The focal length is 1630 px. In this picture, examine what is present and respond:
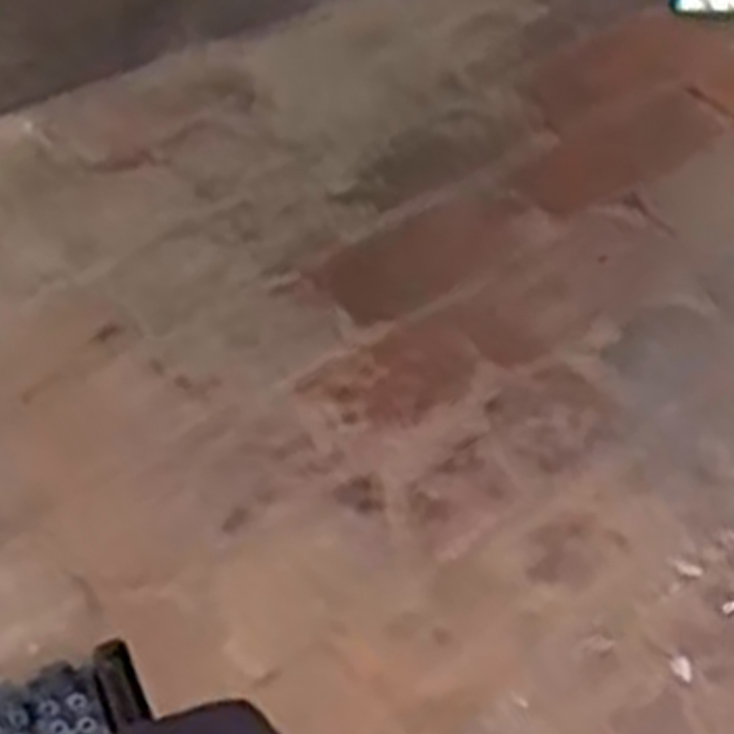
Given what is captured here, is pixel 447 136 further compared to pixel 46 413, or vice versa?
pixel 447 136

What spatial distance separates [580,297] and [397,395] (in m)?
0.195

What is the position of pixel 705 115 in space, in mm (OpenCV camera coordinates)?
(324, -240, 1559)

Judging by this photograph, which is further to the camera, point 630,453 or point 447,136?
point 447,136

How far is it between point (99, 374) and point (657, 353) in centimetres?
46.5

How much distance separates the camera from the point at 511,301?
1.386m

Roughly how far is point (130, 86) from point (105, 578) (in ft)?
1.930

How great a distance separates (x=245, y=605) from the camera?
121.3 cm

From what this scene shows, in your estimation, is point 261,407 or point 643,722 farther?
point 261,407

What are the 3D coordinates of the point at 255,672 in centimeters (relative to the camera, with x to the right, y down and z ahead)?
(-8.0, 22.0, 116.7)

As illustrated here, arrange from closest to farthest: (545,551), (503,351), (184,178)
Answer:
(545,551), (503,351), (184,178)

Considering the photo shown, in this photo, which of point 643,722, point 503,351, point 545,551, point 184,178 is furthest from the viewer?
point 184,178

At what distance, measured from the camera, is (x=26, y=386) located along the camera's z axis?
1351 millimetres

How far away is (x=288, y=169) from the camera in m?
1.552

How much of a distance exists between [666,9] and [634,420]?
1.872 feet

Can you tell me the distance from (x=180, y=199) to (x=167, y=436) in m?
0.303

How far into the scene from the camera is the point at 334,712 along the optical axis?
1.137 meters

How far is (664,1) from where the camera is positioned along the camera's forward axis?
1.699m

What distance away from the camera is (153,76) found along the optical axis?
5.367 feet

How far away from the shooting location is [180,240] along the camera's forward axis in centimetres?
148.4

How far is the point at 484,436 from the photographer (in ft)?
4.235

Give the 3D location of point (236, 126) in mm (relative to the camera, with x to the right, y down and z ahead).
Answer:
(-126, -233, 1598)

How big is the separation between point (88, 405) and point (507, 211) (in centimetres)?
41.5
